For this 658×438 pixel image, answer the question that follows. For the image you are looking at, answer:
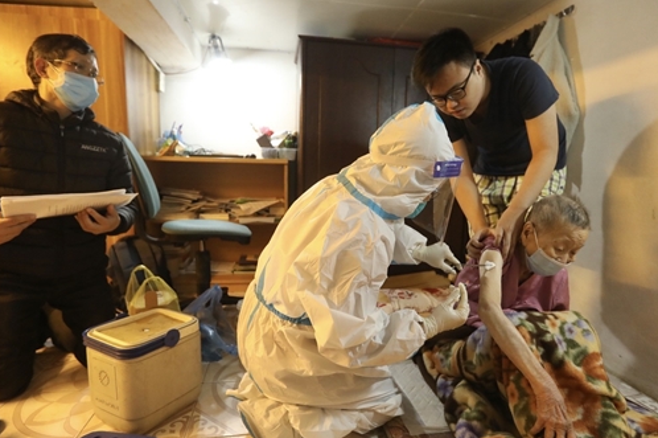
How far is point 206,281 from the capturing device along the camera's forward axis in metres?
2.09

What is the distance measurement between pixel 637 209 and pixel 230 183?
8.01 ft

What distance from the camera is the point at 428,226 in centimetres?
126

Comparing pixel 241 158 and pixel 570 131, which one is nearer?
pixel 570 131

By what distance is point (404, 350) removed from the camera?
0.95 meters

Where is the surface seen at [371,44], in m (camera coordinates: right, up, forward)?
(0.27, 1.09, 2.43)

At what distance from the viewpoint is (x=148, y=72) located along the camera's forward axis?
2.72 meters

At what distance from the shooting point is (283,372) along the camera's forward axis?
3.47 feet

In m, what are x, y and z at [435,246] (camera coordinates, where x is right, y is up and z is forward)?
(0.36, -0.09, 1.28)

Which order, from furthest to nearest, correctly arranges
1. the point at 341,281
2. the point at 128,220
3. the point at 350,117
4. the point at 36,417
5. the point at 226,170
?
the point at 226,170 → the point at 350,117 → the point at 128,220 → the point at 36,417 → the point at 341,281

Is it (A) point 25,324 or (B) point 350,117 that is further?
(B) point 350,117

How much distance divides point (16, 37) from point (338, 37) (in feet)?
6.10

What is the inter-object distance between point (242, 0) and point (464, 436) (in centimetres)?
226

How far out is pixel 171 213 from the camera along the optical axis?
8.48 feet

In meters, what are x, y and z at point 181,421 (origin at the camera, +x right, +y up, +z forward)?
(-0.47, -0.64, 1.26)

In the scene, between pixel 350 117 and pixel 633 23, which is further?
pixel 350 117

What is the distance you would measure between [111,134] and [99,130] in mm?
44

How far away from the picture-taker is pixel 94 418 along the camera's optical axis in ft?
4.16

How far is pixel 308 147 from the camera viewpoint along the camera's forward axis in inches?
97.4

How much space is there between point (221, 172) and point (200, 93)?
608 mm

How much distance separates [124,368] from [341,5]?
1995 mm

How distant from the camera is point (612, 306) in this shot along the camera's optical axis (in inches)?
62.3

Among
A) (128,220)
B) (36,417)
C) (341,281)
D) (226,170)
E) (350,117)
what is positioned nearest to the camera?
(341,281)
